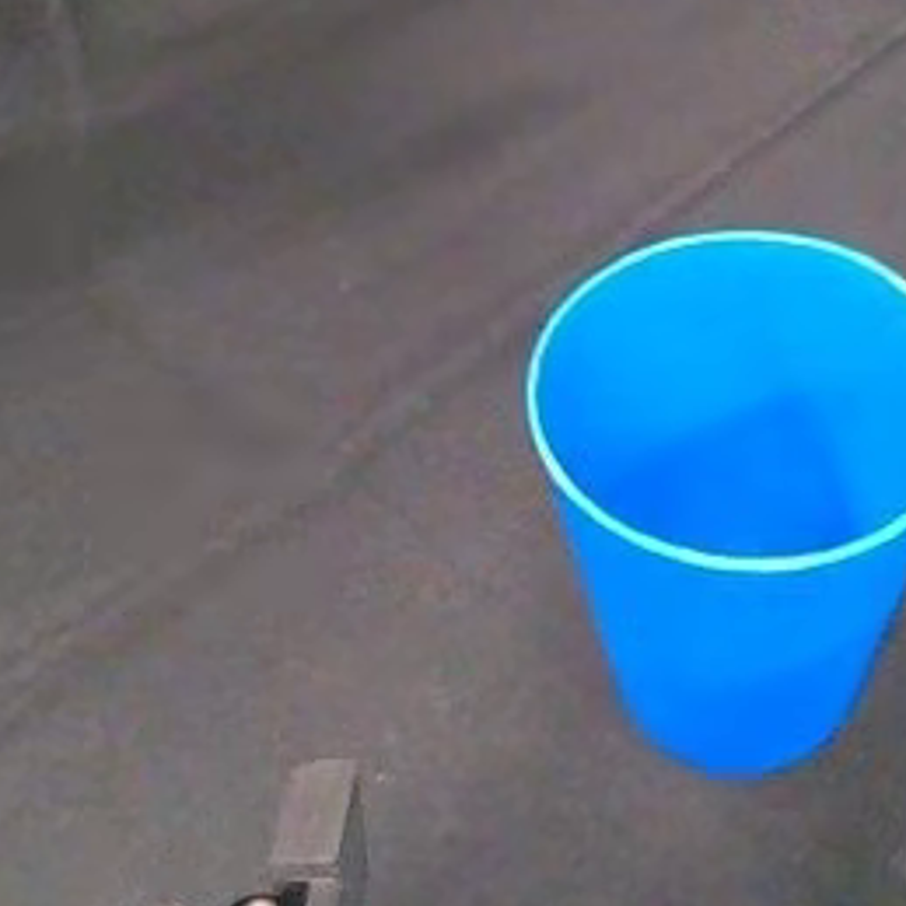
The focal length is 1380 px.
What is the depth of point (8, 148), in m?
0.382
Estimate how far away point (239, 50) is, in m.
0.406
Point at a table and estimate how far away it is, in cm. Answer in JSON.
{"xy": [120, 369], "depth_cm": 32.4}
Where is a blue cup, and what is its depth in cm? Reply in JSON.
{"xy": [750, 491], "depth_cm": 25.8}
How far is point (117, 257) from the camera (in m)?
0.349
